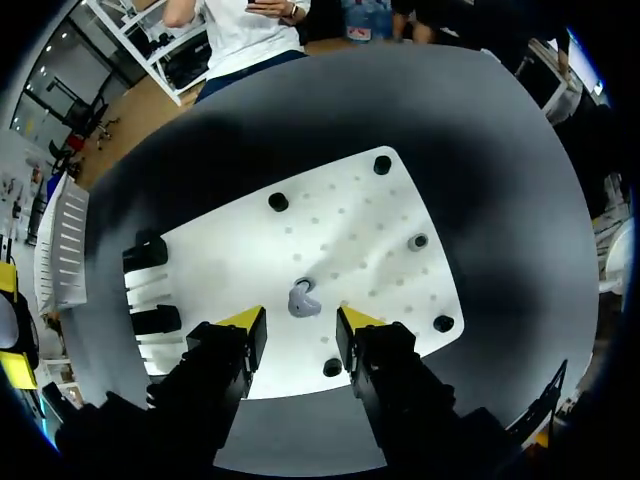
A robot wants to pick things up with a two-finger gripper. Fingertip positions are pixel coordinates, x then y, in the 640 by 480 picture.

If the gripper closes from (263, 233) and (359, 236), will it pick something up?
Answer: No

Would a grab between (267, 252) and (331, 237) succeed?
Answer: No

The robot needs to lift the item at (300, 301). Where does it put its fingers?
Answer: [[279, 297], [337, 289]]

